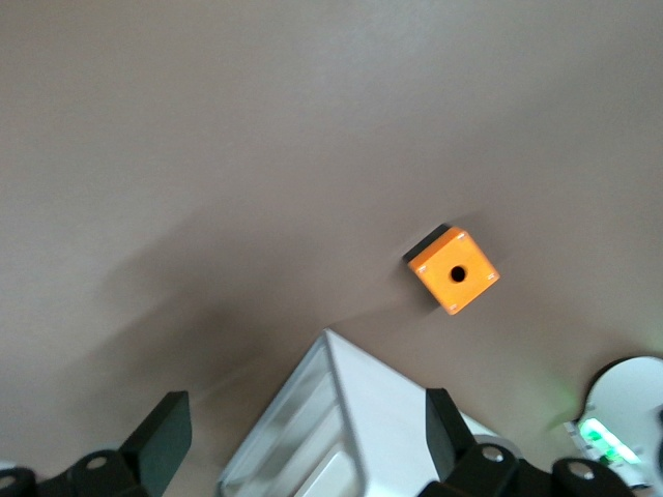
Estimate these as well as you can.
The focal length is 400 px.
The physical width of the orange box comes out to 75 mm.
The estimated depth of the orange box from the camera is 470 mm.
